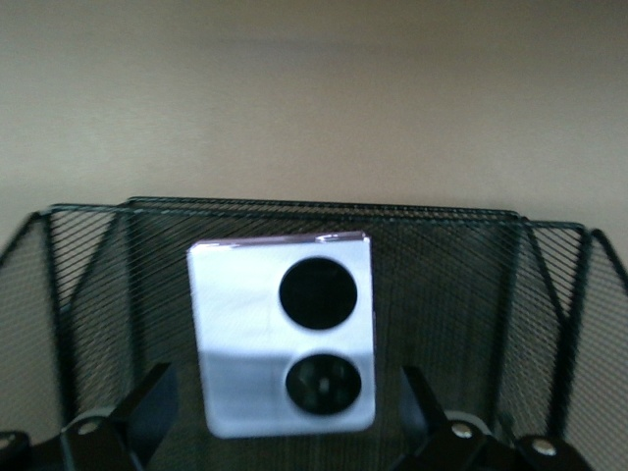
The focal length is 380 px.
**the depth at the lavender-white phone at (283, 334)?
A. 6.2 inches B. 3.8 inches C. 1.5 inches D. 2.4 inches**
A. 6.2 inches

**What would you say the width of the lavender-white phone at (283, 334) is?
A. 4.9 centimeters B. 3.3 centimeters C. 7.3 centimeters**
C. 7.3 centimeters

